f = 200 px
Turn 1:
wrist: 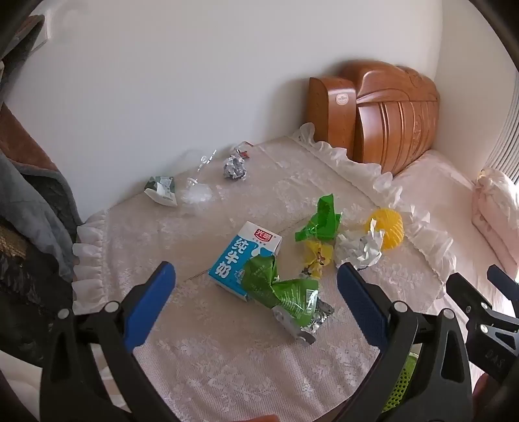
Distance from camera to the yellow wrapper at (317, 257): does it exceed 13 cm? yes
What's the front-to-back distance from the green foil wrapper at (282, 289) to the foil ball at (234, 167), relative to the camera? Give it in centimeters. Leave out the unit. 18.6
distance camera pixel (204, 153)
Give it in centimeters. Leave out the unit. 49.7
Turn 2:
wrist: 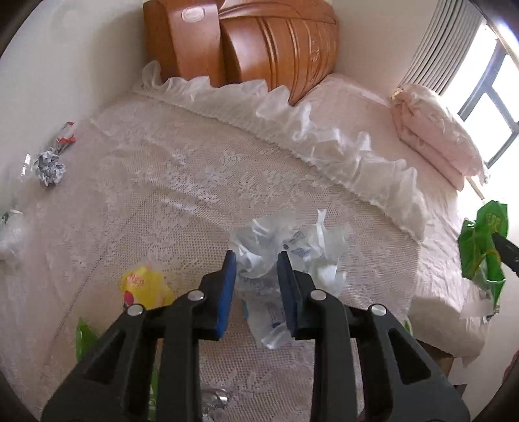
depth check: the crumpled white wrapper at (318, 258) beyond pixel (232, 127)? no
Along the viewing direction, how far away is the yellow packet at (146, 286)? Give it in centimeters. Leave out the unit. 11.4
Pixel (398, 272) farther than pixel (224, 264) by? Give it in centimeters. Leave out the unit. 6.1
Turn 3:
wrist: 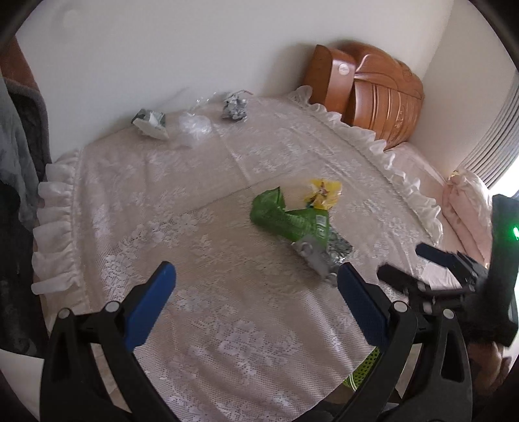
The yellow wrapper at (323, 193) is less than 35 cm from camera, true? yes
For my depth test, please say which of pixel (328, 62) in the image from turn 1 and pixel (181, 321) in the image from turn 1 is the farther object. pixel (328, 62) in the image from turn 1
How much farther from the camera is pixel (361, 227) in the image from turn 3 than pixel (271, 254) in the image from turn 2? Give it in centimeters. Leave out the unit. 16.0
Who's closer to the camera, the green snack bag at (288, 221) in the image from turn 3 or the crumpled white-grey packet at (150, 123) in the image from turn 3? green snack bag
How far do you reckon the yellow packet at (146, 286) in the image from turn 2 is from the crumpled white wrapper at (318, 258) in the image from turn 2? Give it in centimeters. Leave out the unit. 12.0
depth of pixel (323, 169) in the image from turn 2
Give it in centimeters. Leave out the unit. 21.2
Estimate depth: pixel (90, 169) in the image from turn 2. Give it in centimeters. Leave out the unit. 19.5
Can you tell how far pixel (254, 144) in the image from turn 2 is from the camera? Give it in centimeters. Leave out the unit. 22.5
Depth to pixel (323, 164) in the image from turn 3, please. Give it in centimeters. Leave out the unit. 35.4
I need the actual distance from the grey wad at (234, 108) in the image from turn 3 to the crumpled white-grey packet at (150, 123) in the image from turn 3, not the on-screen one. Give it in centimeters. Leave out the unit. 17.1
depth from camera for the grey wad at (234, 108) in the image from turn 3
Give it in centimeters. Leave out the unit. 36.8
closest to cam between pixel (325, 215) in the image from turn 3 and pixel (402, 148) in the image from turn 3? pixel (325, 215) in the image from turn 3
